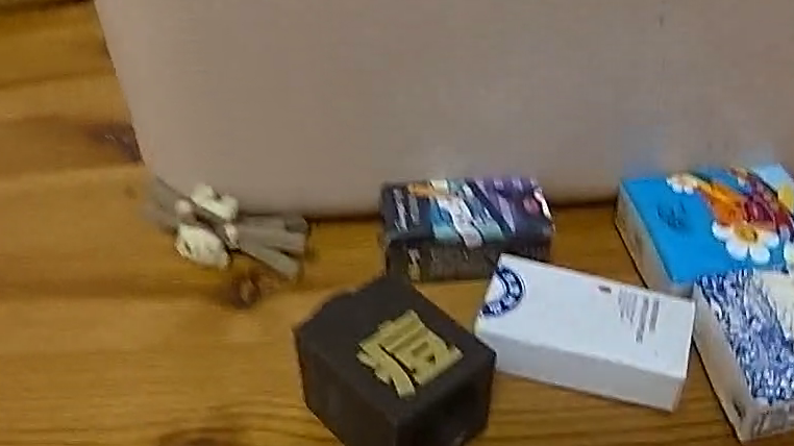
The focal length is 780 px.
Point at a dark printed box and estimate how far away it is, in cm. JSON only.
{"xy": [467, 226], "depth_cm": 22.9}
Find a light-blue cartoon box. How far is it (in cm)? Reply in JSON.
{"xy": [721, 229], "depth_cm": 22.8}
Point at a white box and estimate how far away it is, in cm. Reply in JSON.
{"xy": [586, 333], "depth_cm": 20.9}
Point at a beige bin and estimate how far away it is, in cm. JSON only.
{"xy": [493, 15], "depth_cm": 19.8}
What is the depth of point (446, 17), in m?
0.198
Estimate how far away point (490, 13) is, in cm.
19.7
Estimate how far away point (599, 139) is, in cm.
23.6
